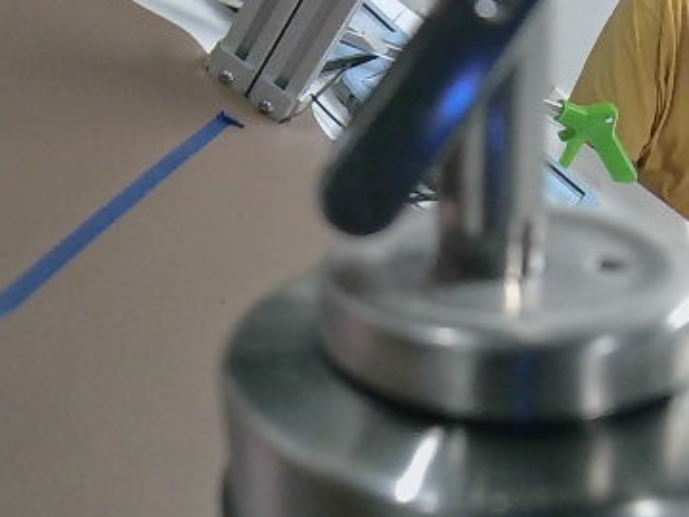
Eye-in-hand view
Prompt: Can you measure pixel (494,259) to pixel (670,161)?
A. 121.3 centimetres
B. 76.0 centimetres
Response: A

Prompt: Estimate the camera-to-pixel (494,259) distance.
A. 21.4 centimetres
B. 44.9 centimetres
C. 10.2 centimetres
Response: A

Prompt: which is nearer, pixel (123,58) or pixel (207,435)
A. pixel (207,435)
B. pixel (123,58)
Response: A

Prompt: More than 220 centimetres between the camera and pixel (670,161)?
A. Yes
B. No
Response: B

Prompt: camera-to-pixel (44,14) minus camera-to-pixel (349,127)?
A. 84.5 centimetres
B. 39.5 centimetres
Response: B

